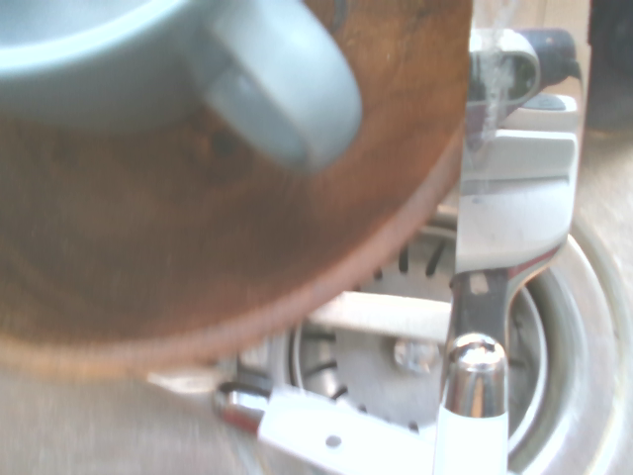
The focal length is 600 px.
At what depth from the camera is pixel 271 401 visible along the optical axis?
0.548 feet

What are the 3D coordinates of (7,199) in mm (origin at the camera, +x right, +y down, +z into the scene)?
(-83, -9, 161)

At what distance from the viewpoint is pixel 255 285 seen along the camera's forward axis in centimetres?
14.5

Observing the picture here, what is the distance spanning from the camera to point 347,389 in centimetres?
18.2

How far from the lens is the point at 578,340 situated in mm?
180

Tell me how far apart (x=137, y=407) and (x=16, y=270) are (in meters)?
0.052

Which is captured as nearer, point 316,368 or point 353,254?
point 353,254

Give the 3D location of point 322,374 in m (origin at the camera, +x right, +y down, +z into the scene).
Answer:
(0.002, 0.043, 0.182)

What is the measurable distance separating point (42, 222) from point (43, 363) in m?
0.052

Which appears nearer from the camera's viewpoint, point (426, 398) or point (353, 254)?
point (353, 254)

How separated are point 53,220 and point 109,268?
2.1 cm

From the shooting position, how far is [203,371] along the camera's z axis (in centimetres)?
17.3

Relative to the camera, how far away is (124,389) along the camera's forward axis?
0.569 feet

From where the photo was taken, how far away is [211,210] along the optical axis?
0.556 ft

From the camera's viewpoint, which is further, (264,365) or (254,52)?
(264,365)

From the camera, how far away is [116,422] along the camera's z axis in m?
0.173

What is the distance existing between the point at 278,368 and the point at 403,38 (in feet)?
0.321

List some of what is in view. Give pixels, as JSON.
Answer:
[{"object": "white handle", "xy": [472, 441]}]
